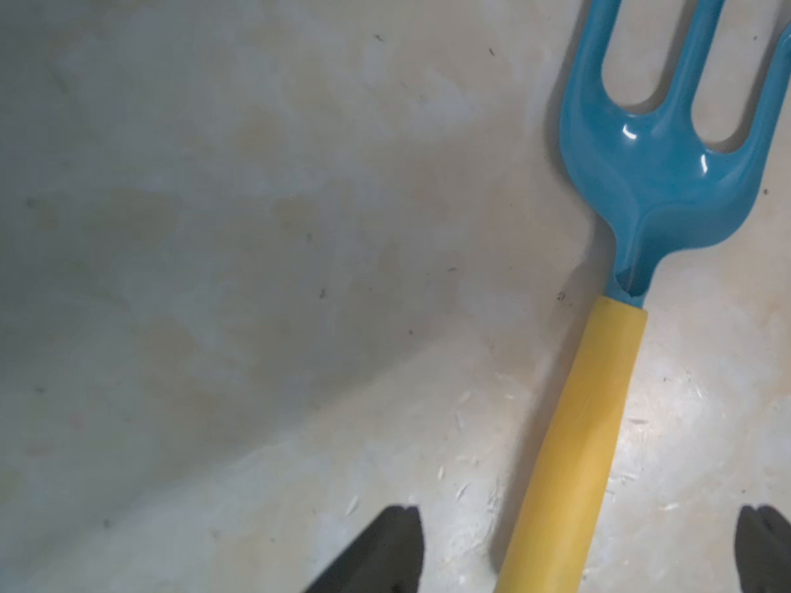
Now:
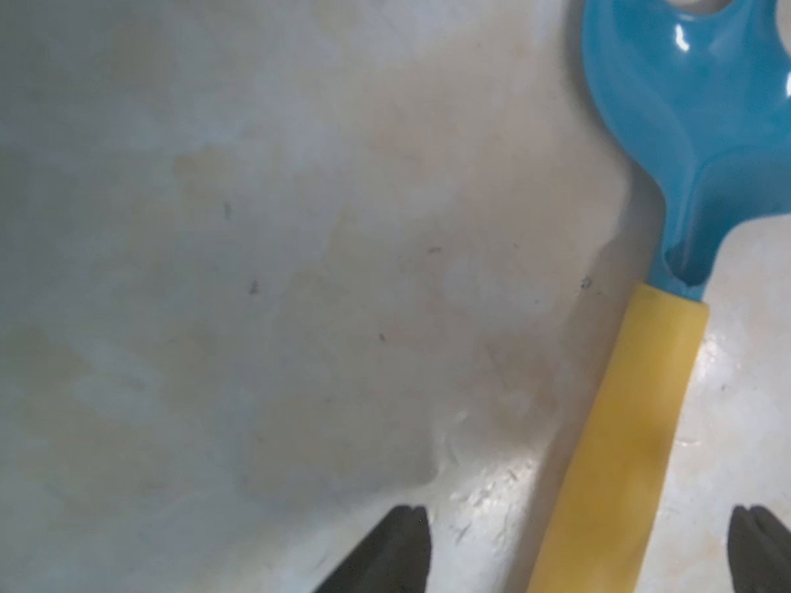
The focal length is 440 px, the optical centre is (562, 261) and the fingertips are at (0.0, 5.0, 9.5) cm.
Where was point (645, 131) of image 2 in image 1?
[602, 190]
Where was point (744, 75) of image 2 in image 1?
[672, 153]
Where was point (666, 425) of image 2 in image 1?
[616, 404]
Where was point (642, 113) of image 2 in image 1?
[599, 177]
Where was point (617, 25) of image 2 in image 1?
[583, 119]
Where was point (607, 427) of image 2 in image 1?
[573, 407]
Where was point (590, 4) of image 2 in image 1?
[564, 105]
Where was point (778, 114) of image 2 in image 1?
[696, 179]
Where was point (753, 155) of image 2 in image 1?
[680, 207]
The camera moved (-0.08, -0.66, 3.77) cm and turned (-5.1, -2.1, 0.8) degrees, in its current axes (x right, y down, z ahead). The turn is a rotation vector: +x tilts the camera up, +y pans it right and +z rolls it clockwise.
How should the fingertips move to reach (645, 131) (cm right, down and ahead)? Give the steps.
Match in image 1: (602, 190)
Lens distortion: small
Corrected for the turn = (602, 190) rotated by (5.1, 2.1, -0.8) degrees = (618, 148)
Shift in x = 618 − 645 = -27 px
Pixels from centre = 618 − 562 = 56 px
Depth = (focal length × move right − pixels from centre × move ahead) / shift = (440 × (-0.08) − 56 × 3.77) / (-27) = (-35.2 − 211.12) / (-27) = -246.32 / (-27) = 9.1 cm
Right of the camera ≈ 1.7 cm
Down from the camera ≈ -2.5 cm
From the fingertips = (right, down, depth) − fingertips = (1.7, -2.5, 9.1) − (0.0, 5.0, 9.5) = (1.7, -7.5, -0.4) cm
Between the fingers? no
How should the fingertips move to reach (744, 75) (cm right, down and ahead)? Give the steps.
Match in image 1: (672, 153)
Lens distortion: small
Corrected for the turn = (672, 153) rotated by (5.1, 2.1, -0.8) degrees = (691, 107)
Shift in x = 691 − 744 = -53 px
Pixels from centre = 691 − 562 = 129 px
Depth = (focal length × move right − pixels from centre × move ahead) / shift = (440 × (-0.08) − 129 × 3.77) / (-53) = (-35.2 − 486.33) / (-53) = -521.53 / (-53) = 9.8 cm
Right of the camera ≈ 4.1 cm
Down from the camera ≈ -3.9 cm
From the fingertips = (right, down, depth) − fingertips = (4.1, -3.9, 9.8) − (0.0, 5.0, 9.5) = (4.1, -8.9, 0.3) cm
Between the fingers? no
